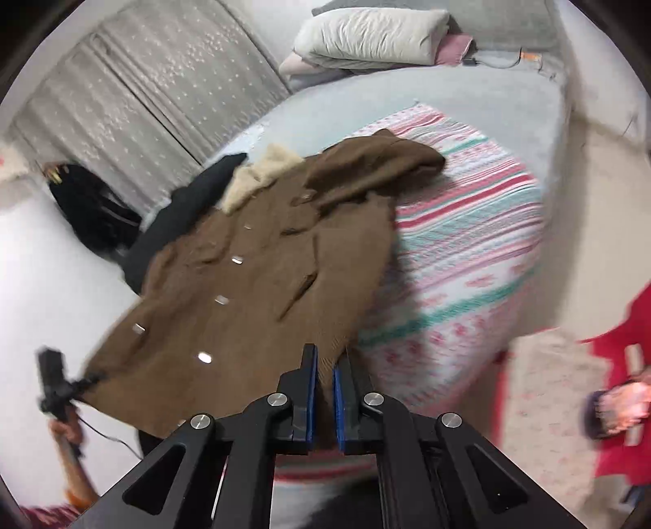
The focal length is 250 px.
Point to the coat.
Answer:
(252, 292)

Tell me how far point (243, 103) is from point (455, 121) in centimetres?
222.3

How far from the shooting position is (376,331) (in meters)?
0.298

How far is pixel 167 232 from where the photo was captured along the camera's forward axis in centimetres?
75.8

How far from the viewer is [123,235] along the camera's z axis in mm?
1584

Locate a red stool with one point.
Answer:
(621,367)

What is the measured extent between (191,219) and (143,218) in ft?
5.170

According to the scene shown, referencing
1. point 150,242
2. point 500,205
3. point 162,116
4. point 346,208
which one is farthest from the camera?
point 162,116

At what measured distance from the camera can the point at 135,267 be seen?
29.41 inches

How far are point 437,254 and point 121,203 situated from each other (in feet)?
7.834

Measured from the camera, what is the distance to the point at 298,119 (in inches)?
38.98

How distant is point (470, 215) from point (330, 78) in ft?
4.817

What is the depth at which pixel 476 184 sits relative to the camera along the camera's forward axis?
34.4cm

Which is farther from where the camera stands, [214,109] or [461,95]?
[214,109]

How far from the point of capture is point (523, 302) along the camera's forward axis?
30.1cm

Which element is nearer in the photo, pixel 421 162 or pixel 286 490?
pixel 286 490

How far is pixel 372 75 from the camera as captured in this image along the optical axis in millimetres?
958

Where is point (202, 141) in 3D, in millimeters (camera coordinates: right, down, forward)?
(-1146, -1310, 1816)

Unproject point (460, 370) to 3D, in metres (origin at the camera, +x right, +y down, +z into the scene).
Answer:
(0.151, 0.097, 0.251)
